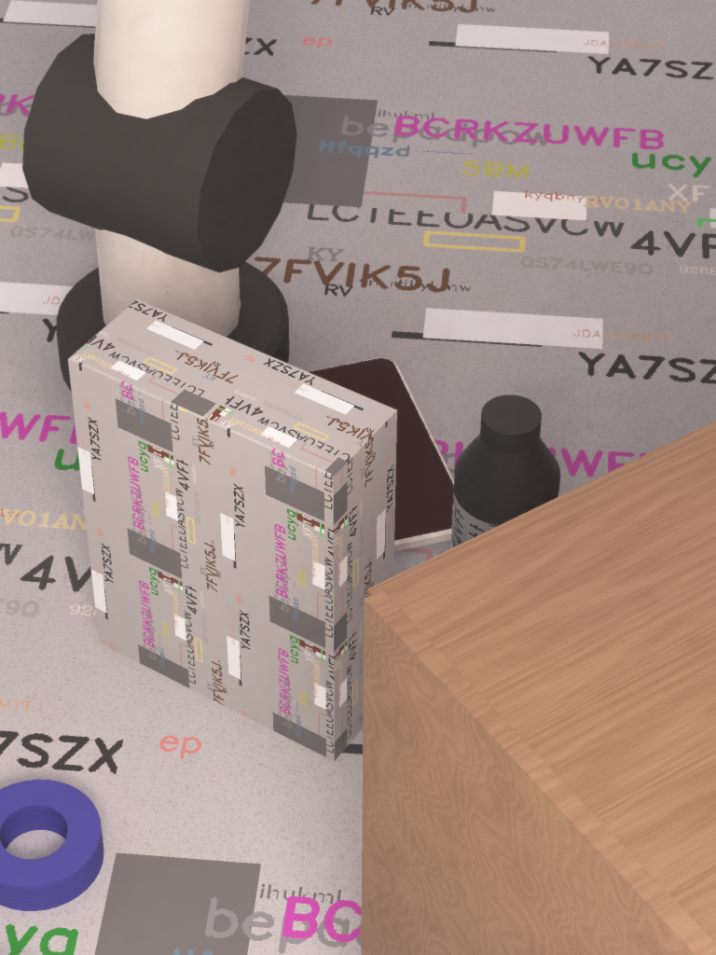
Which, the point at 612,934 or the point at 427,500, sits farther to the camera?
the point at 427,500

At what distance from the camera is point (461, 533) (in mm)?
1157

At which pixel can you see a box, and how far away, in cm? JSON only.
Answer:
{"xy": [234, 519], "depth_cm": 104.6}

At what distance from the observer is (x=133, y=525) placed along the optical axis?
1.095 metres

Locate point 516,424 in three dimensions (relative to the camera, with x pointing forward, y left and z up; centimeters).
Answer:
(111.4, -7.9, 2.6)

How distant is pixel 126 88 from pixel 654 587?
53.5 centimetres

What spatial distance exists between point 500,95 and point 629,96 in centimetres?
8.9

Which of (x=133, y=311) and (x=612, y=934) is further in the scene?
(x=133, y=311)

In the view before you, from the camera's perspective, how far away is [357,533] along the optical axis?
103.5 centimetres

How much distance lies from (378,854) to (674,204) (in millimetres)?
723

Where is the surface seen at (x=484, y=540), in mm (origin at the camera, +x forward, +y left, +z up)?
(783, -44, -22)

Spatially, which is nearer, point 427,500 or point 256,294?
point 427,500

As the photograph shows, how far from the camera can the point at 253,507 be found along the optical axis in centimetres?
103.3

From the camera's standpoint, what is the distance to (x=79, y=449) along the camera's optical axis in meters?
1.083

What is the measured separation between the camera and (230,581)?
107.7 centimetres

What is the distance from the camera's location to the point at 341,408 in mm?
1019

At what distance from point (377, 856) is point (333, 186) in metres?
0.713

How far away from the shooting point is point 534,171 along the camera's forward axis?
1487 mm
